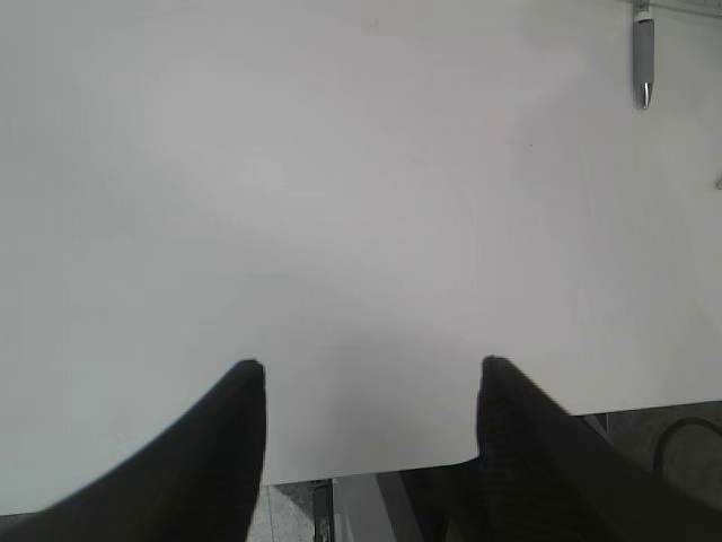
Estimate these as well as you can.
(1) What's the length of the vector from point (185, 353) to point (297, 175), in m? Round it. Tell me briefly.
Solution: Between point (185, 353) and point (297, 175), the distance is 0.13 metres.
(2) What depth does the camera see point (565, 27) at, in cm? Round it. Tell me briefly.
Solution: Measured from the camera, point (565, 27) is 36 centimetres away.
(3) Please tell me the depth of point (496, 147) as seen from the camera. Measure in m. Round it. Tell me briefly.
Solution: Looking through the camera, point (496, 147) is about 0.36 metres away.
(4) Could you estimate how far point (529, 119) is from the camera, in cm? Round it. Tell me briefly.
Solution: In this image, the depth of point (529, 119) is roughly 36 centimetres.
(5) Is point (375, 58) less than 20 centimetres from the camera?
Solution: no
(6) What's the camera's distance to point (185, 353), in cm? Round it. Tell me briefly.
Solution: From the lens, point (185, 353) is about 35 centimetres away.
